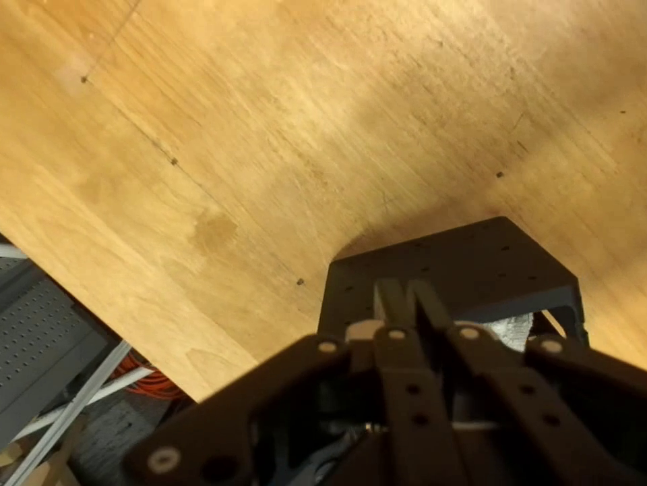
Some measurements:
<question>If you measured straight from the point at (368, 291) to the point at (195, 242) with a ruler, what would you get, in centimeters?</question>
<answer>16.2</answer>
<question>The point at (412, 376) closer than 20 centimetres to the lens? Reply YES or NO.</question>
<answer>YES</answer>
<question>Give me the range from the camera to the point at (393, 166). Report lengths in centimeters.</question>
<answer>36.2</answer>
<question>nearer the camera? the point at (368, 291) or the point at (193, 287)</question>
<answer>point at (368, 291)</answer>
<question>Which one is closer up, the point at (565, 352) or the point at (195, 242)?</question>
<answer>point at (565, 352)</answer>
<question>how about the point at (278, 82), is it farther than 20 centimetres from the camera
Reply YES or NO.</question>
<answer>YES</answer>
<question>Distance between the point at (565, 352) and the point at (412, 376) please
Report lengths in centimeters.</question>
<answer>4.2</answer>
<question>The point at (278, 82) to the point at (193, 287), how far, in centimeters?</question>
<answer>17.6</answer>
